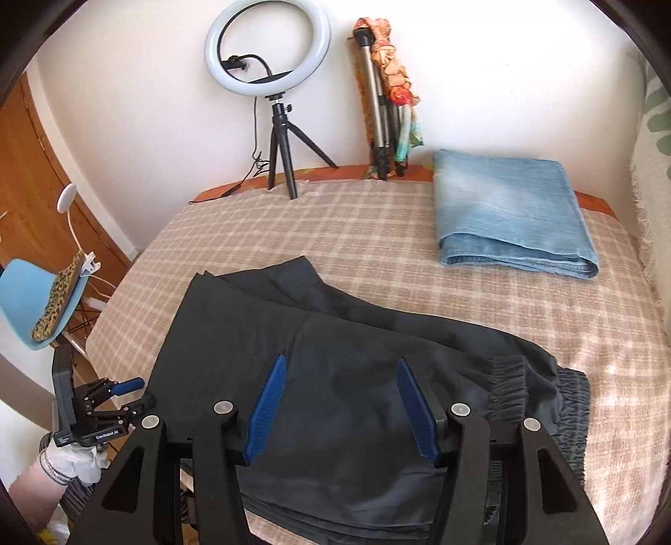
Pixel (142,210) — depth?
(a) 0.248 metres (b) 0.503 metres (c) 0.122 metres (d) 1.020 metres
d
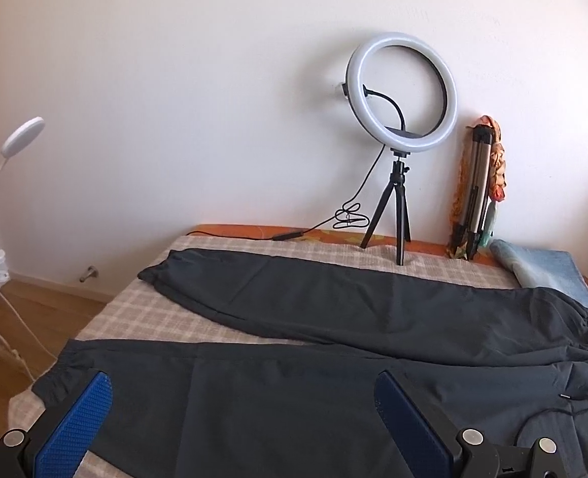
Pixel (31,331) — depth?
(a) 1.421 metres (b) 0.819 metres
b
